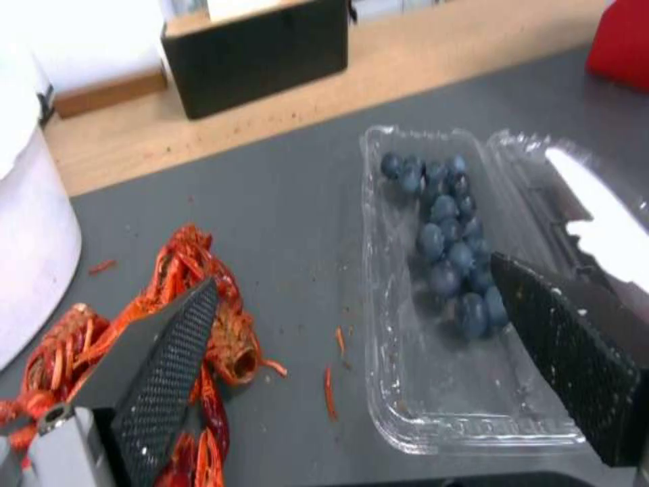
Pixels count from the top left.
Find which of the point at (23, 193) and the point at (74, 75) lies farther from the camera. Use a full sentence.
Given the point at (23, 193) and the point at (74, 75), the farther one from the lens is the point at (74, 75).
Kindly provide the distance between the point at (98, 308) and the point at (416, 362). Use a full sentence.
A straight line from the point at (98, 308) to the point at (416, 362) would be 24.2 centimetres long.
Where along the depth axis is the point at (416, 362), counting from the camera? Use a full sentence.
Looking through the camera, the point at (416, 362) is about 19.9 centimetres away.
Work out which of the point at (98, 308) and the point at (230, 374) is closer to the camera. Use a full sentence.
Between the point at (98, 308) and the point at (230, 374), the lens is nearest to the point at (230, 374).
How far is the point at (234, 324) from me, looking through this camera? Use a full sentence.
Along the camera's viewing axis, the point at (234, 324) is 19.6 centimetres out.
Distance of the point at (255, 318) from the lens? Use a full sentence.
The point at (255, 318) lies at roughly 23.3 centimetres from the camera.
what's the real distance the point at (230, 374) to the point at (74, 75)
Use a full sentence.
Taking depth into account, the point at (230, 374) and the point at (74, 75) are 51.1 centimetres apart.
